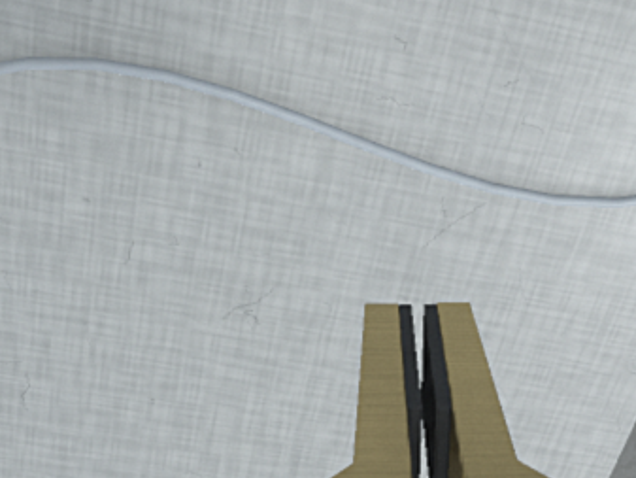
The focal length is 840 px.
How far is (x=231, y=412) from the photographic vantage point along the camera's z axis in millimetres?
279

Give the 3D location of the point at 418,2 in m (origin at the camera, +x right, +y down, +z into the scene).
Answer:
(0.026, -0.061, 0.215)

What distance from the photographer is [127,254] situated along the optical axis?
0.251 m

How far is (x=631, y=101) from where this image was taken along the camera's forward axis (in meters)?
0.226

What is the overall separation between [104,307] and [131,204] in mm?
36

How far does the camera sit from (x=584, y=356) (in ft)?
0.874

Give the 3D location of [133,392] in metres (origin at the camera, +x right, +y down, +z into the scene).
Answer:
(-0.059, 0.049, 0.275)

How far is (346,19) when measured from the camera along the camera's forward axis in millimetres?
218

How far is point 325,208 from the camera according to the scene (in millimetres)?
243

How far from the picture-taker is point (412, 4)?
21.5 cm

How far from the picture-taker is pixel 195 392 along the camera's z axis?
275mm

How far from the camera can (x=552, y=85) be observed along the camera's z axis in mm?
224

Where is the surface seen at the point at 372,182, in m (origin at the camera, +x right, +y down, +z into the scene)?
(0.016, -0.016, 0.239)
